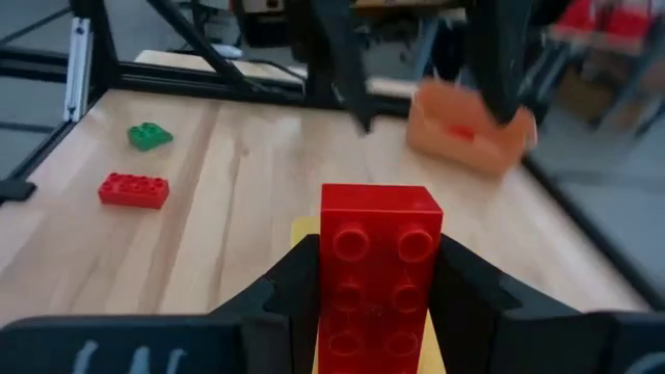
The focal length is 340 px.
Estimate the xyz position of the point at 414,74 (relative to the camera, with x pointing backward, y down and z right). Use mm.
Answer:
(-2755, -948, 662)

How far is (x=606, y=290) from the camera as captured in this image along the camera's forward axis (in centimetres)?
39.7

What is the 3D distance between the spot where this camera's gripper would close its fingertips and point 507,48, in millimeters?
105

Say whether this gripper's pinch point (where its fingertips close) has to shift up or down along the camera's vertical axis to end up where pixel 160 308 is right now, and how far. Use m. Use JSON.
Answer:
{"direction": "down", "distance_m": 0.084}

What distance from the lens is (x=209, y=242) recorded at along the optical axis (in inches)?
13.79

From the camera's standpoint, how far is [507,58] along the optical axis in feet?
0.459

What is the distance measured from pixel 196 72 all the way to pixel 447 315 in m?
0.644

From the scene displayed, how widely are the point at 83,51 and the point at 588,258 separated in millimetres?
751

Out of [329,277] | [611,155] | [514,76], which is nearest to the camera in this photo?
[329,277]

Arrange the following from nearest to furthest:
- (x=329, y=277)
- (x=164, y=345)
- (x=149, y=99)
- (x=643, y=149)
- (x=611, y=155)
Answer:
(x=164, y=345) → (x=329, y=277) → (x=149, y=99) → (x=611, y=155) → (x=643, y=149)

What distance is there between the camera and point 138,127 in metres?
0.449

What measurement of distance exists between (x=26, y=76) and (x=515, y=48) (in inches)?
27.37

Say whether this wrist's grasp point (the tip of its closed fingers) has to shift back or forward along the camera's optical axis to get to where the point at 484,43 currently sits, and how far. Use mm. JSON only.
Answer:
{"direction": "forward", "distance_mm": 48}

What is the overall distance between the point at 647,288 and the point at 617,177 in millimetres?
2622

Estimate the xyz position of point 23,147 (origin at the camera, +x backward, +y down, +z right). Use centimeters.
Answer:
(-42.2, -5.4, -39.6)

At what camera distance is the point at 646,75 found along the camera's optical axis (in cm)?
268.9

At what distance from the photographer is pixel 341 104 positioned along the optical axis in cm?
62.0

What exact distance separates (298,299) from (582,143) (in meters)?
3.371

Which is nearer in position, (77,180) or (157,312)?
(157,312)

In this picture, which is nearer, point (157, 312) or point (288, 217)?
point (157, 312)

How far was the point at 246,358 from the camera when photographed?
42 mm

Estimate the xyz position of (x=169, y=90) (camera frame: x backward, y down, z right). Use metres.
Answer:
(-0.566, -0.167, -0.279)

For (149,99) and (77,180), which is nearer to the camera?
(77,180)

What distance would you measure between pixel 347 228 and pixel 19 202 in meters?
0.425

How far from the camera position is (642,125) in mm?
3051

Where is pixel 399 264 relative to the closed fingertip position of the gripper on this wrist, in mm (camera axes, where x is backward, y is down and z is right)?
(22, 1, 7)

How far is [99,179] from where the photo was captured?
1.284 ft
